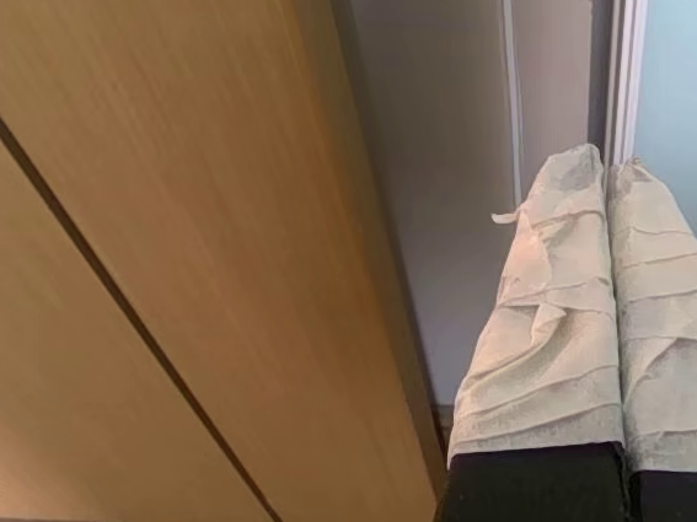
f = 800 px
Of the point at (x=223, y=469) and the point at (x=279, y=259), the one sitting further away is the point at (x=223, y=469).
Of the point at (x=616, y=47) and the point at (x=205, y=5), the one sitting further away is the point at (x=616, y=47).
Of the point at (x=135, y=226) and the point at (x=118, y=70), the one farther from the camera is the point at (x=135, y=226).
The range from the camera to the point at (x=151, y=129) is 33.4 centimeters.
